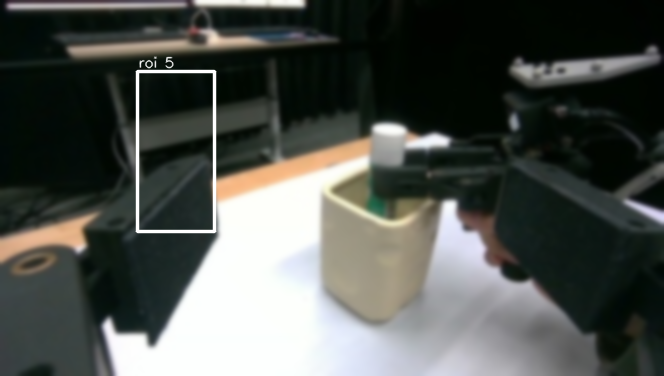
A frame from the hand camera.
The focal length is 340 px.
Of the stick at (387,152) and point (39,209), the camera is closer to the stick at (387,152).
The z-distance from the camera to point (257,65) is 222 centimeters.
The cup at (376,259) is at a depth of 25 centimeters.
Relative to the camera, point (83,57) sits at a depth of 100 centimeters.
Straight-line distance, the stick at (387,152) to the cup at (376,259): 8 centimeters.
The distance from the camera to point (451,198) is 23 centimeters.
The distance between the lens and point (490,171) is 23 centimeters.
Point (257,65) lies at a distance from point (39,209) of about 142 centimeters.
